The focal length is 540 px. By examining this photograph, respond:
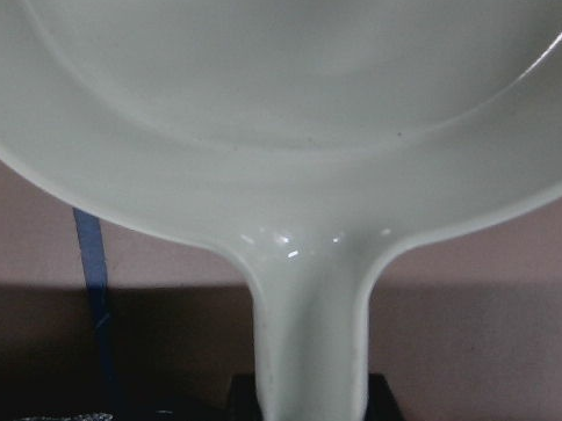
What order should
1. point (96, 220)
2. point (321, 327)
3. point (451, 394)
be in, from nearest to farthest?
1. point (321, 327)
2. point (96, 220)
3. point (451, 394)

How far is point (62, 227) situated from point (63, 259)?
0.049 ft

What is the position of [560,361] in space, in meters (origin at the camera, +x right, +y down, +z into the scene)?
(0.126, 0.068, 0.245)

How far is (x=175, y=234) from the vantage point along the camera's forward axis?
6.19 inches

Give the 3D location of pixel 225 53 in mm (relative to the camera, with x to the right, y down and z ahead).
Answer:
(-20, -57, 197)

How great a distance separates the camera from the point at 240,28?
195mm

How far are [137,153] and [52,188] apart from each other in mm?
40

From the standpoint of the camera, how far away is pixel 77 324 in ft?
0.798

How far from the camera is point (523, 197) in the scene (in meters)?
0.160

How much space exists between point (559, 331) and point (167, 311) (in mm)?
173

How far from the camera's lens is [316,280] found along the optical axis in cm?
15.9

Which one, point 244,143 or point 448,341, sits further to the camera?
point 448,341

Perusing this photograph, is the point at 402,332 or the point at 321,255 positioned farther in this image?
the point at 402,332

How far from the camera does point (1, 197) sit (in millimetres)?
221

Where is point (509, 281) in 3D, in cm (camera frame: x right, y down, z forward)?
(9.7, 3.0, 23.0)

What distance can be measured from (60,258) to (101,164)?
0.078 metres

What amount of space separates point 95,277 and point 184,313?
0.042m

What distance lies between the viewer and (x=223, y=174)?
0.191 metres

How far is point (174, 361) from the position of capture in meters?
0.249

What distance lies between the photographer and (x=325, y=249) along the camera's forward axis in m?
0.165

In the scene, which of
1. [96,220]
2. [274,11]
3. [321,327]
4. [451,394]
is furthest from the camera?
[451,394]

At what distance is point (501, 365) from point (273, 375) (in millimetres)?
141

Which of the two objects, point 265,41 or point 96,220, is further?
point 96,220
